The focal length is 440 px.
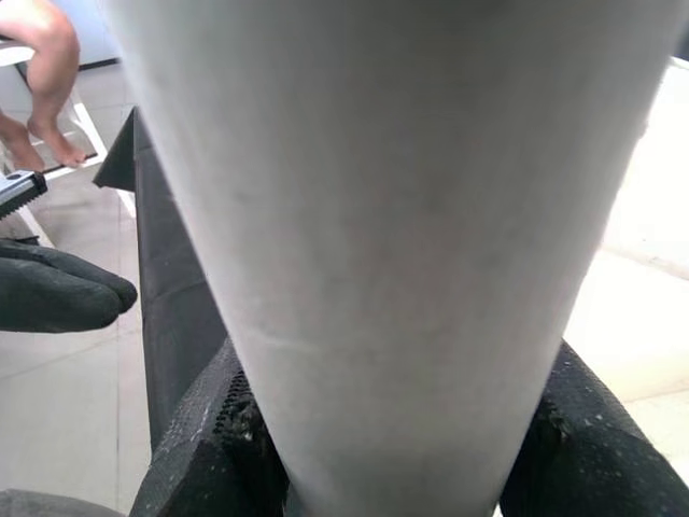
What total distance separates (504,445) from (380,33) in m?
0.053

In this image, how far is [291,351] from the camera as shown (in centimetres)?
5.3

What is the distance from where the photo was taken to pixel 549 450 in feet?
0.198

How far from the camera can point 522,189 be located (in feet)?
0.140

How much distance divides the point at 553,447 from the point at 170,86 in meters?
0.065

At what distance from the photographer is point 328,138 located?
0.128 ft

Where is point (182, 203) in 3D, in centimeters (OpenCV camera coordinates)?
(-1.8, -0.6, 4.8)

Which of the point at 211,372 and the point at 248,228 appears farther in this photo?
the point at 211,372

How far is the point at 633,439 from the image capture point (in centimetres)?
5.8

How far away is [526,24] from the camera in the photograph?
0.115ft

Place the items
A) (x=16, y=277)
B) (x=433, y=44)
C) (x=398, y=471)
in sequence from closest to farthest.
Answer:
(x=433, y=44)
(x=398, y=471)
(x=16, y=277)

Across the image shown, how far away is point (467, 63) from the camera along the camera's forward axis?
0.118ft

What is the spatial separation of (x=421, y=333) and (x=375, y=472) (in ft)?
0.067

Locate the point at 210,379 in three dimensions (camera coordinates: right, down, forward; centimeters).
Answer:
(-2.1, 2.0, 6.8)

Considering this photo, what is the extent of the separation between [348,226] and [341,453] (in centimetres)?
3.1

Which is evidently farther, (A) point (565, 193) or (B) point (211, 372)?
(B) point (211, 372)

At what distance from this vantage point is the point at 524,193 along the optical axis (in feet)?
0.141

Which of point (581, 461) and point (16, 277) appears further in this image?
point (16, 277)

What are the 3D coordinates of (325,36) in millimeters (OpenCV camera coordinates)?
(-2, -17, 35)

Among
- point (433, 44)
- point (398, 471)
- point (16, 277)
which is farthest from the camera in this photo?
point (16, 277)

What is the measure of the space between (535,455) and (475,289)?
0.032 m

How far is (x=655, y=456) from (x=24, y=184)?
198mm

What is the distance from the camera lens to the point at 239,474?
5.8 centimetres
